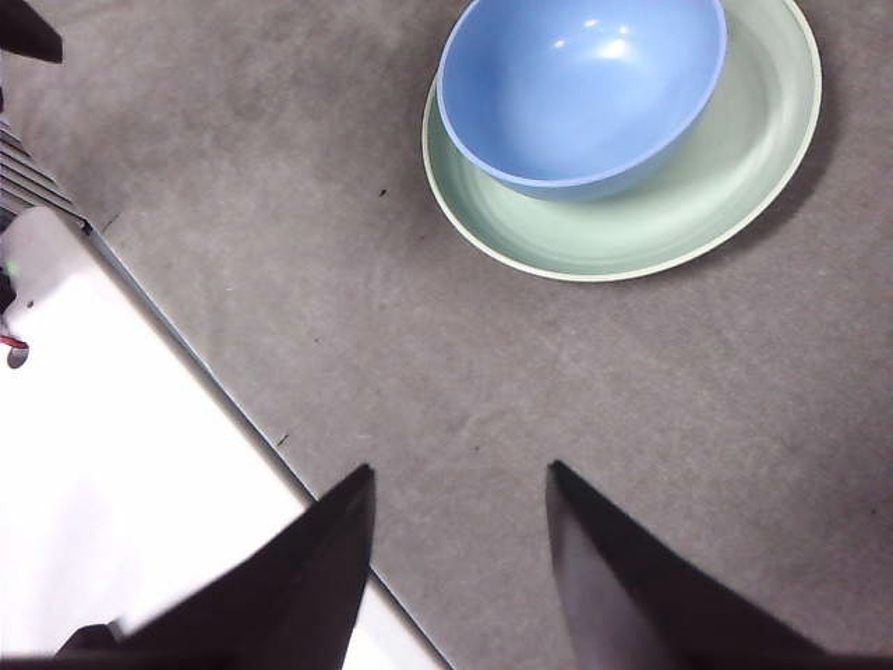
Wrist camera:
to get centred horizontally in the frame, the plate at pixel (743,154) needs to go left.
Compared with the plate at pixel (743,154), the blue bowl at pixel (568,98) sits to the left in the photo.
